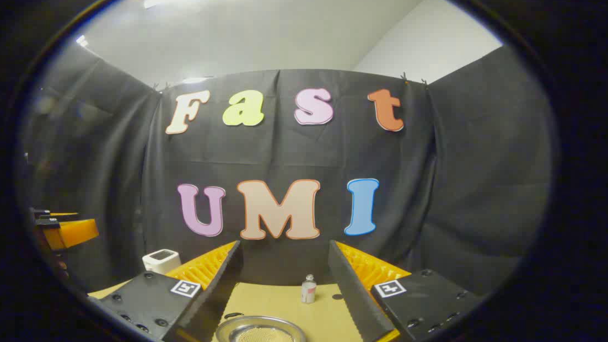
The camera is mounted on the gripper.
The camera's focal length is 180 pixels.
Depth estimate for the point at column 382, row 219, please. 31 inches
I need to know if the point at column 303, row 107 is closer than 60 inches to the camera. yes
Any idea how far the point at column 258, row 80 is from the table at column 272, row 298? 51 inches
How far away does the table at column 272, row 298 sit from the point where this was shot? 25 inches
Let me know the depth of the point at column 258, row 80. 34 inches
